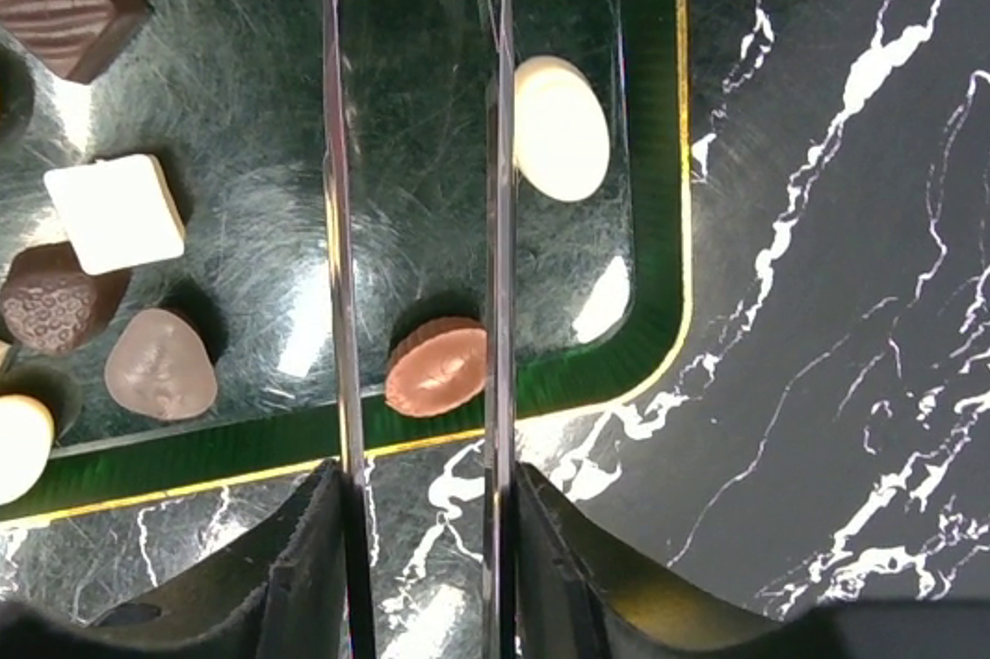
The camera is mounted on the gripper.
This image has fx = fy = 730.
When the tray at [216, 88] is moved to the chocolate at [54, 307], is the motion up or down in the image? -> down
Seen from the wrist camera, is moving the tray at [216, 88] toward the chocolate at [54, 307] a move to the right or to the left? -> left
In the photo, does the tray at [216, 88] lie right or left of the brown round at [439, 362]? -> left
On screen, is the brown round at [439, 362] positioned down or up compared with the tray at [216, 88]? -> down
